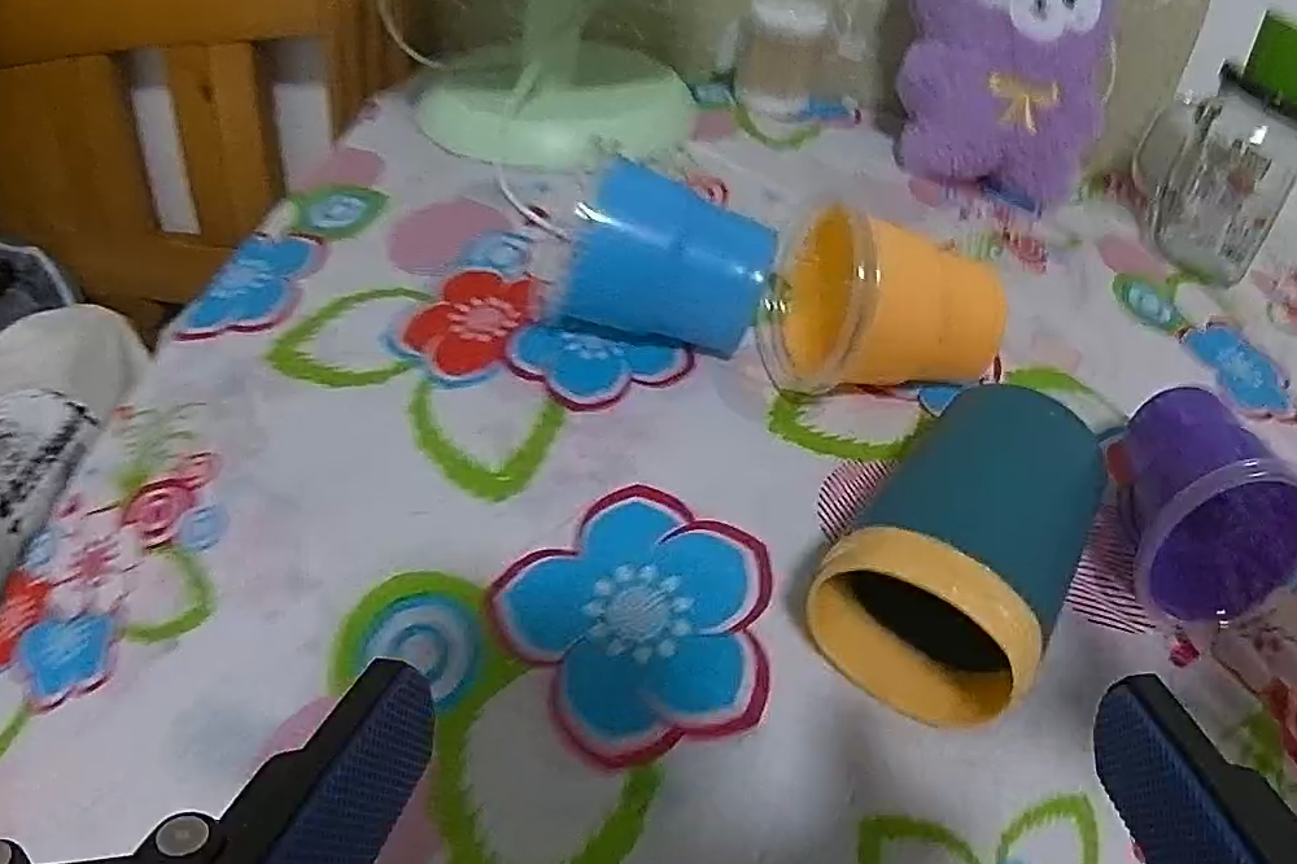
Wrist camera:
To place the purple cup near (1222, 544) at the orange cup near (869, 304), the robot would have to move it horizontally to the left in the image.
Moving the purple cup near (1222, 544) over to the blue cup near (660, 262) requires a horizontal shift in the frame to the left.
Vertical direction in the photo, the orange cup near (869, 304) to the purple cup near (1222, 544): down.
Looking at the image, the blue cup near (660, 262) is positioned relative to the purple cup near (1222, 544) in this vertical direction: up.
